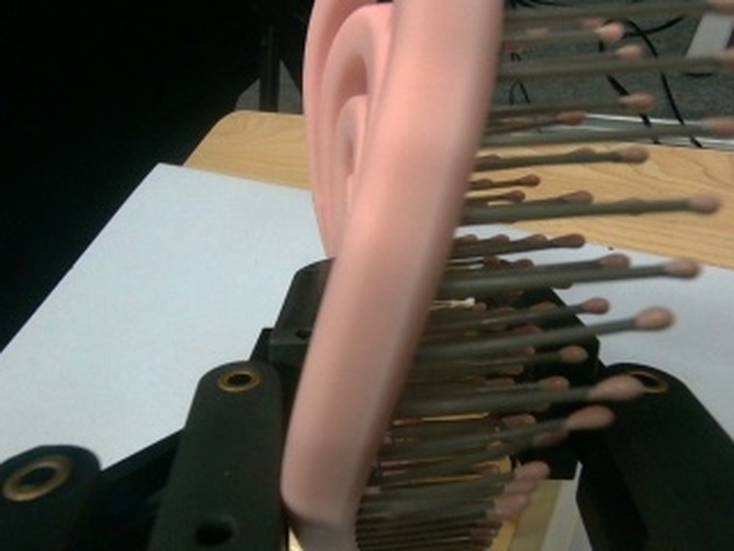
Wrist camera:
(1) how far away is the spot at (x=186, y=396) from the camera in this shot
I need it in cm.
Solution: 30.6 centimetres.
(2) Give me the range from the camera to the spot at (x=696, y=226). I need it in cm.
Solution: 27.6 centimetres.
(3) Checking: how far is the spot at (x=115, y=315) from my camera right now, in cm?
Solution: 37.1 centimetres.
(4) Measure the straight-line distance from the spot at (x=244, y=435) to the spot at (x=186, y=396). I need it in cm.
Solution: 26.7 centimetres.
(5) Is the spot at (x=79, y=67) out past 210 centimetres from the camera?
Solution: Nope.
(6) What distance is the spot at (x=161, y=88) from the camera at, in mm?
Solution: 1062 millimetres.
